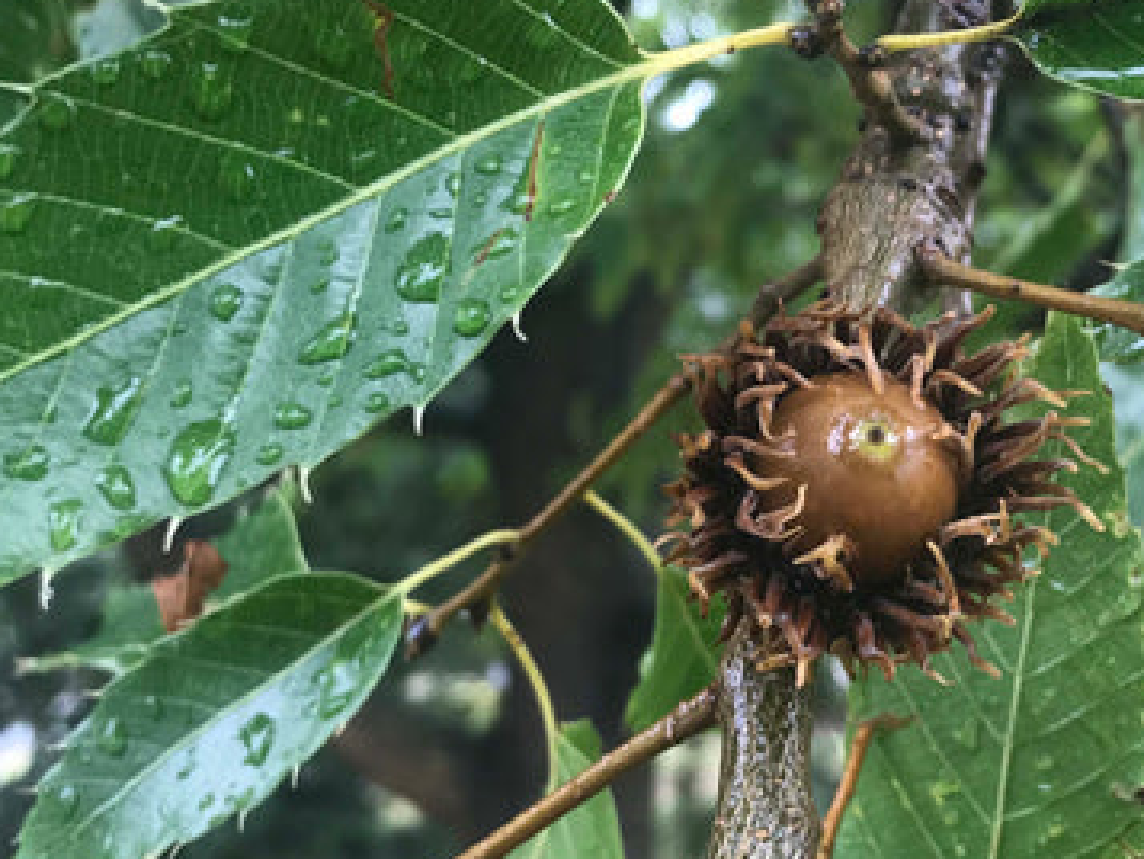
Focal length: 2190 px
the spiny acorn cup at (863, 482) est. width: 3.7 cm.
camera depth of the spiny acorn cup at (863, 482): 19.0 cm.
